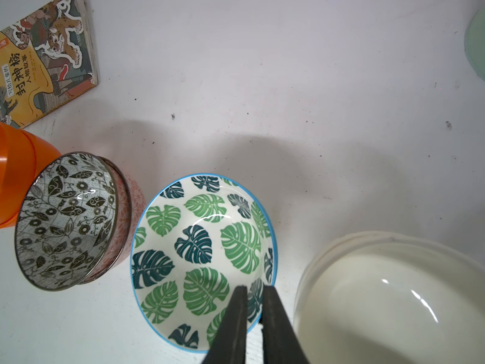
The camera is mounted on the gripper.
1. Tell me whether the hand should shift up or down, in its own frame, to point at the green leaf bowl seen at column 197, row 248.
down
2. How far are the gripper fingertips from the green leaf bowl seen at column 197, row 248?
roughly 12.3 centimetres
